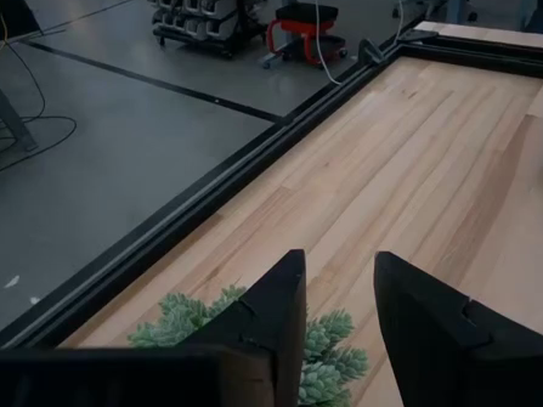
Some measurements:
| estimated 3D distance, the surface at (12, 275) to the surface at (445, 362) (feet) | 6.6 |
| true distance the surface at (497, 27) to the surface at (85, 196) (feet) | 9.8 |
| viewer distance to the surface at (445, 362) (feet) | 0.2 |
| the surface at (497, 27) range from camera (feet) | 9.0 |
| estimated 3D distance, the surface at (340, 71) to the surface at (244, 124) (feet) | 2.8 |
| nearer the camera, the surface at (12, 275) or the surface at (244, 124) | surface at (12, 275) |
| the surface at (141, 147) or the surface at (340, 71) farther away | surface at (340, 71) |
| the surface at (85, 196) depth from viewpoint (feet) | 6.7 |
